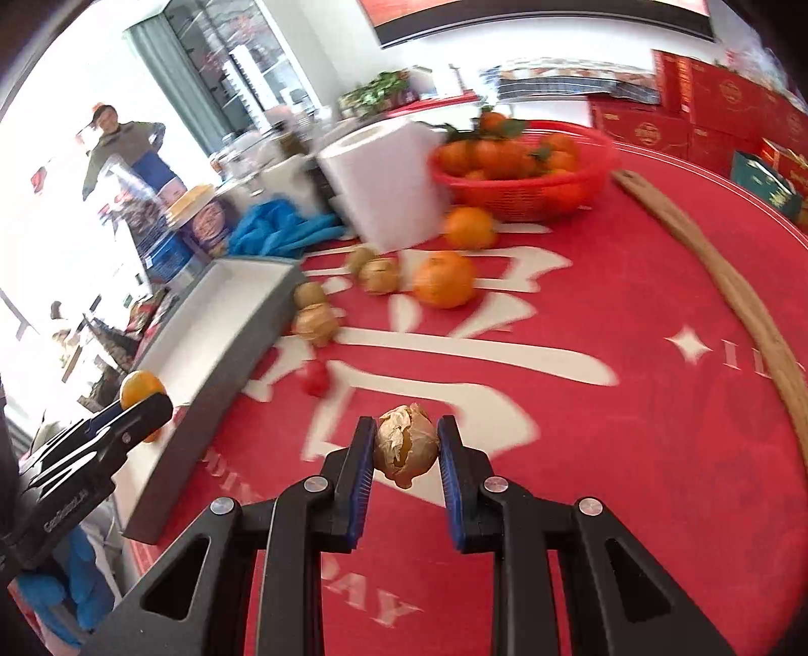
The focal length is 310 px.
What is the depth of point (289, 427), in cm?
18.3
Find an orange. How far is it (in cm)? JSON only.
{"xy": [469, 228], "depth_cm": 20.0}
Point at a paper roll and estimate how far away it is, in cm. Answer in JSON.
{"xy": [377, 169], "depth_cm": 20.1}
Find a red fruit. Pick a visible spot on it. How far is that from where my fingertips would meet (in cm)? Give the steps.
Where the fingertips would meet: pixel (409, 430), depth ≈ 12.9 cm
Red fruit: pixel (315, 379), depth ≈ 17.8 cm
Ahead = object depth − fingertip depth = 17.8 − 12.9 = 4.9 cm
Right of the fingertips ≈ -5.5 cm
Down from the fingertips ≈ -1.6 cm
Total distance = √(ahead² + right² + down²) = √(4.9² + (-5.5)² + (-1.6)²) = 7.5 cm
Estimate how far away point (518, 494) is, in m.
0.070
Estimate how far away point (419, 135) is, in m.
0.212
